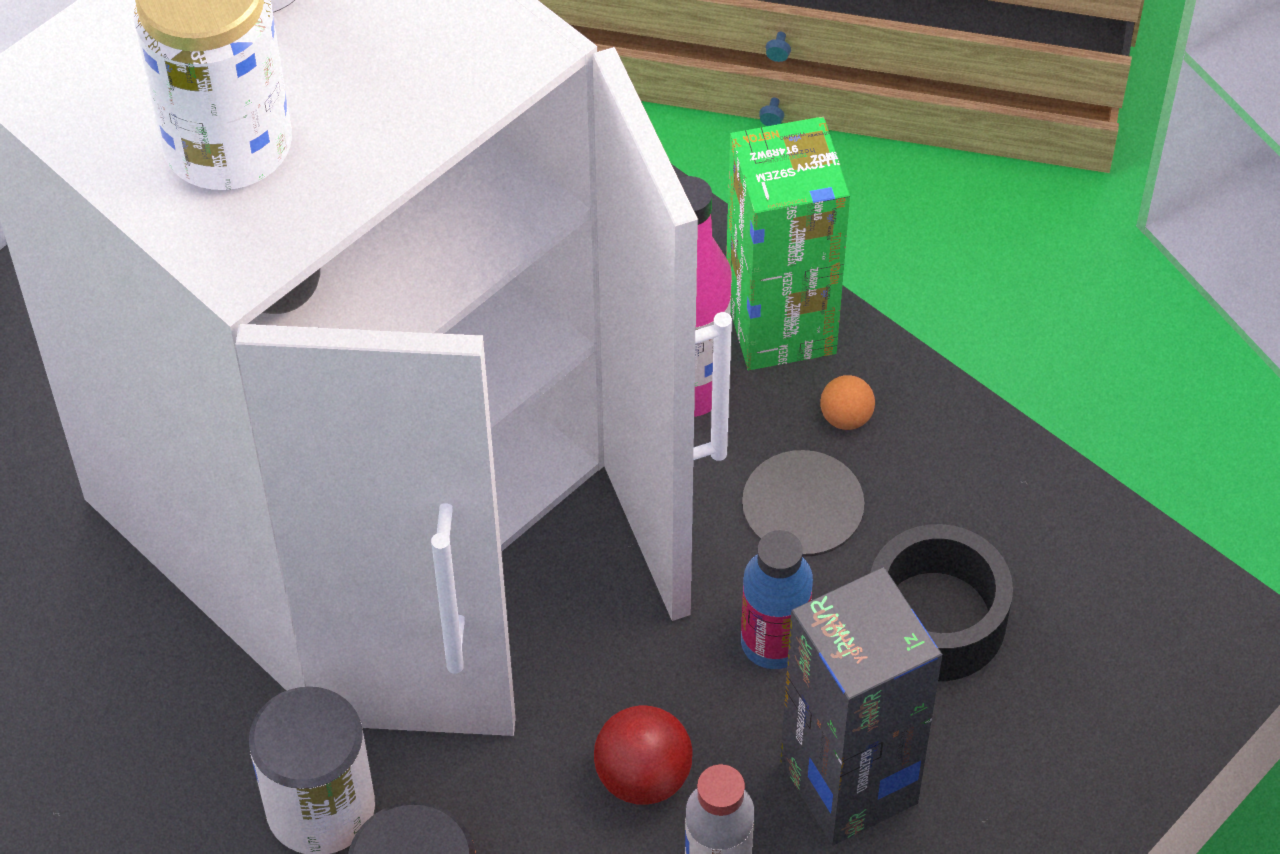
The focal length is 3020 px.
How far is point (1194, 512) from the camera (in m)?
3.069
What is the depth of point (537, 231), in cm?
193.1
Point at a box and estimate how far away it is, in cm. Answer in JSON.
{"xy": [858, 704], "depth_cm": 187.6}
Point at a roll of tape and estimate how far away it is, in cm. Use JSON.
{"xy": [966, 566], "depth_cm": 213.4}
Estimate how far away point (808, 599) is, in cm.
205.7
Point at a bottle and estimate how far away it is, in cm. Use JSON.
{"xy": [773, 597], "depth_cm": 203.7}
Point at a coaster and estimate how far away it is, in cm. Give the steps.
Location: (804, 500)
Opposite edges: (748, 479), (860, 523)
Apparent span = √((860 − 748)² + (523 − 479)²) = 120 px
Real span ≈ 8.7 cm
Distance from the camera = focal length × real span / apparent span = 3020 × 8.7 / 120 = 218.9 cm
